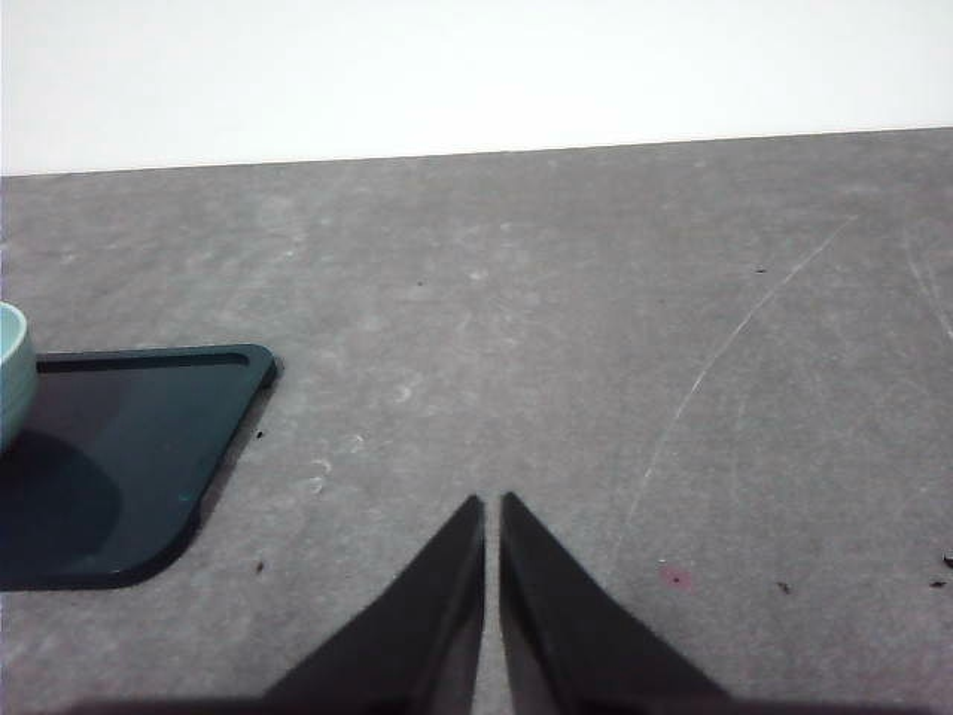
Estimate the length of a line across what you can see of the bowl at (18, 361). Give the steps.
Physical span ≈ 5.9 cm
Opposite edges: (18, 310), (18, 432)
Span in pixels = 432 - 310 = 122 px
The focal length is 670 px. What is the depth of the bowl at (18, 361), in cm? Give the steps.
Depth = focal length · physical span / span in pixels = 670 · 5.9 / 122 = 32.4 cm
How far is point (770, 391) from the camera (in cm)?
32.9
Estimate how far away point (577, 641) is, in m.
0.075
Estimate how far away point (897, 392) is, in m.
0.321
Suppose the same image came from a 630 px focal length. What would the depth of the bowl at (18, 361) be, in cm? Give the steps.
Depth = focal length · physical span / span in pixels = 630 · 5.9 / 122 = 30.5 cm
